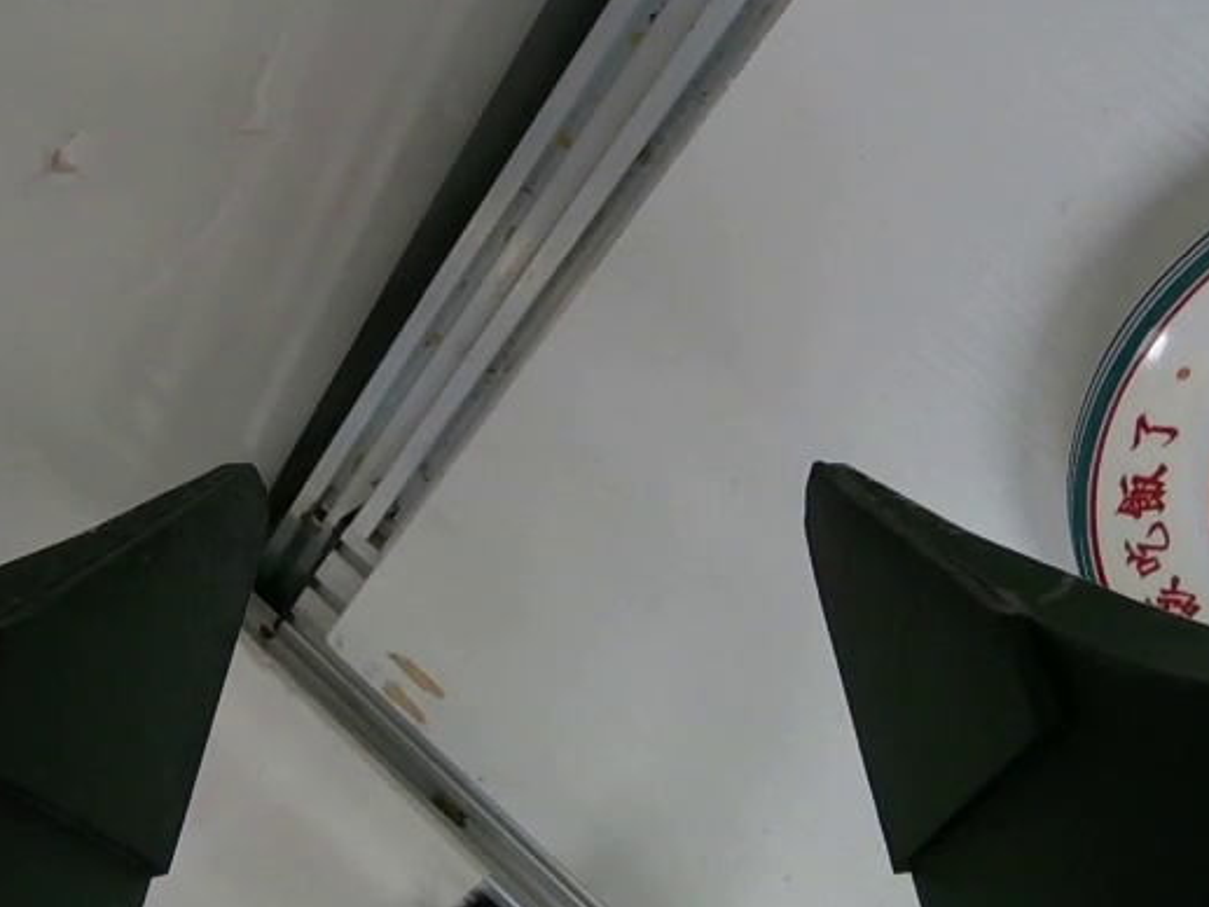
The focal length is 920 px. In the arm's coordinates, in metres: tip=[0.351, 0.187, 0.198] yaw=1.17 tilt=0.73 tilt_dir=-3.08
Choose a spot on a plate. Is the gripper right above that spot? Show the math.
Plate: at (1189, 452)
Going straight down, the gripper lands at: (745, 306)
Gap right in the picture ≈ 0.132 m
Gap up in the picture ≈ -0.034 m
Picture right, in the arm's axes = (cos(yaw), sin(yaw)) = (cos(1.17), sin(1.17)) = (0.390, 0.921)
Picture up, in the arm's axes = (-sin(yaw), cos(yaw)) = (-0.921, 0.390)
Move = gap right × picture right + gap up × picture up = 0.132 × (0.390, 0.921) + (-0.034) × (-0.921, 0.390) = (0.083, 0.108) m
New position = tip + move = (0.351, 0.187) + (0.083, 0.108) = (0.434, 0.295) m
Length of the move = √(0.083² + 0.108²) = 0.136 m
Lined up (within 0.02 m)? 0.136 ≥ 0.02, so no
